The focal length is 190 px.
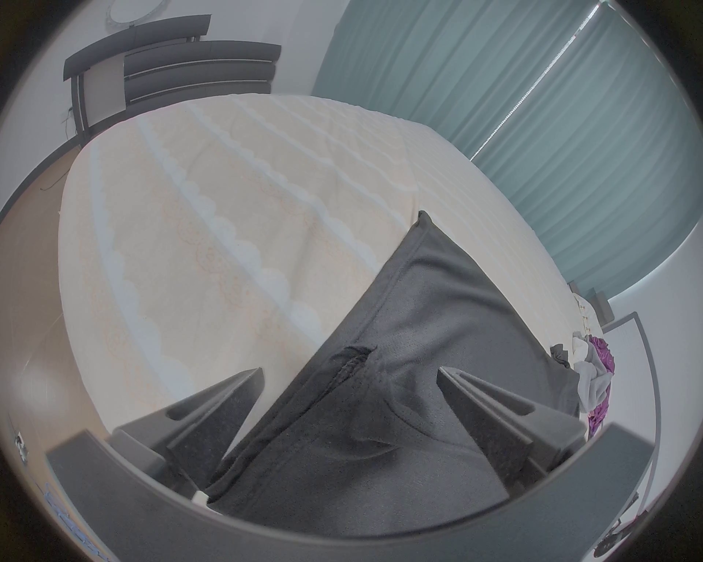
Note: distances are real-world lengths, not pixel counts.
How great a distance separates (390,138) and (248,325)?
476mm

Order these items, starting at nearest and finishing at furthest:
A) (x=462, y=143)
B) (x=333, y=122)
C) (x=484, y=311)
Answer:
(x=484, y=311) < (x=333, y=122) < (x=462, y=143)

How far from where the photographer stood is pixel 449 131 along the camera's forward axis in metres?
1.052

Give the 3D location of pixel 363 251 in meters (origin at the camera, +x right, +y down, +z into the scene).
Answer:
(0.010, -0.025, 0.159)

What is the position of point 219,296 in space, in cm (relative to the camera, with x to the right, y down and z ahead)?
(-7.7, 0.9, 9.7)

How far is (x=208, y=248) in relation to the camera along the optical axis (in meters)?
0.106

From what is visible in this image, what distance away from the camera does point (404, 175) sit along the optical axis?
27.4 cm

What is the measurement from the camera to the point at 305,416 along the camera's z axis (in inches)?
3.29

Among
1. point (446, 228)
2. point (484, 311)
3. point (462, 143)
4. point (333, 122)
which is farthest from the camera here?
point (462, 143)

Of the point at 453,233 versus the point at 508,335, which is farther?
the point at 453,233

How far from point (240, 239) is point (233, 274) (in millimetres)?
28

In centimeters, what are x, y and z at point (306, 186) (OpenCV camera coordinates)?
(-4.4, -9.3, 17.2)

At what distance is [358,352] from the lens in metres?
0.110

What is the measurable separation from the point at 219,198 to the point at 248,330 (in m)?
0.109

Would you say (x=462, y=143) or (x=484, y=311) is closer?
(x=484, y=311)

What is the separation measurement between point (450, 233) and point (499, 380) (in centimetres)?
19.4

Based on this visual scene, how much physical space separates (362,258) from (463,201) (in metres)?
0.335

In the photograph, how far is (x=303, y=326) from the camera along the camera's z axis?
0.111 metres

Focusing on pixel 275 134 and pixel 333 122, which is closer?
pixel 275 134

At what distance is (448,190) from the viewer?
1.115 ft

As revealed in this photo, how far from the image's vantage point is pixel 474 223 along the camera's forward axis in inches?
12.29

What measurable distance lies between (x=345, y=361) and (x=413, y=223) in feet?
0.562

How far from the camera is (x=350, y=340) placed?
112mm
